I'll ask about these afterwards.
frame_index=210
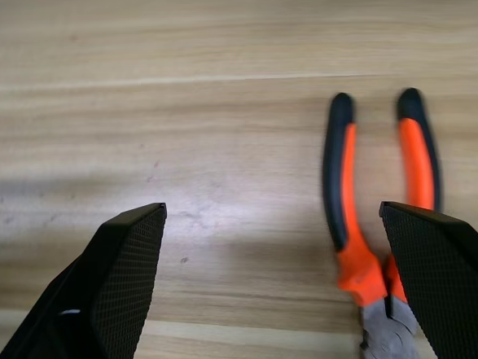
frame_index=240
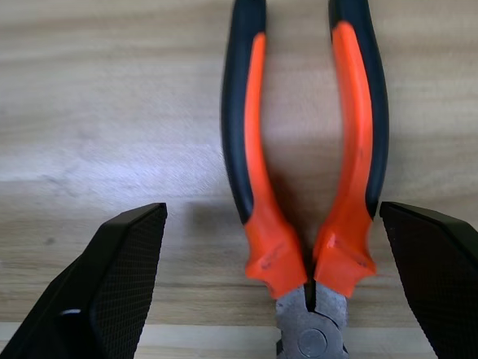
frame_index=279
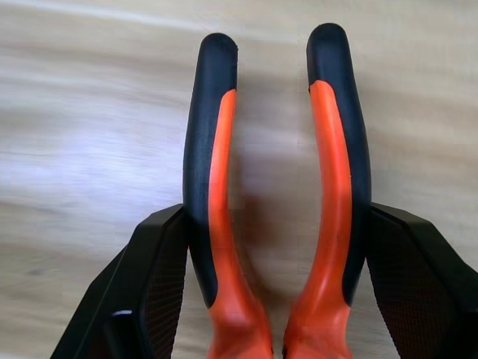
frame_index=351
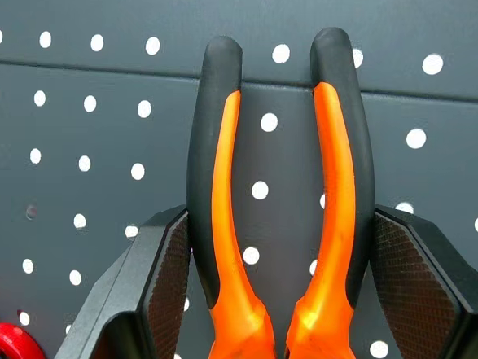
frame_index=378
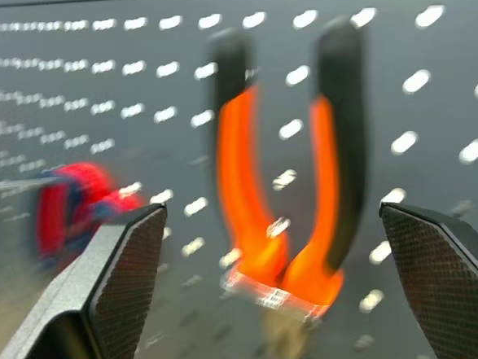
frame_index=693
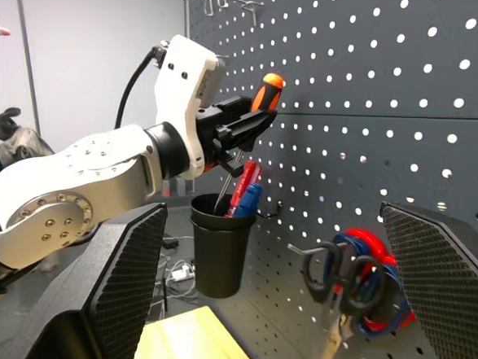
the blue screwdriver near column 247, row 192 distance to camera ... 394 millimetres
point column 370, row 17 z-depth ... 250 millimetres
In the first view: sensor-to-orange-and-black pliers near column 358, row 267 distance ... 146 millimetres
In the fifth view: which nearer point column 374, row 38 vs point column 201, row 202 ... point column 374, row 38
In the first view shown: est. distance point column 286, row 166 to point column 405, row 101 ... 70 millimetres
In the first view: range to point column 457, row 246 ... 68 millimetres
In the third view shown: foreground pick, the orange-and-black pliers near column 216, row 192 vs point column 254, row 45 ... the orange-and-black pliers near column 216, row 192
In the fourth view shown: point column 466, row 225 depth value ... 98 millimetres
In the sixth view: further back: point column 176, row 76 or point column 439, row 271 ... point column 176, row 76
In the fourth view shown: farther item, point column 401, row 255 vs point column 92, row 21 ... point column 92, row 21
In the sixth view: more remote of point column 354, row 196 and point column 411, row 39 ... point column 354, row 196
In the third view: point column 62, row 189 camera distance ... 125 millimetres
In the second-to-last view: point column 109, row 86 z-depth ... 191 millimetres
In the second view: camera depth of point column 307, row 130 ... 120 millimetres
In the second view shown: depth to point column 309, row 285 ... 105 millimetres
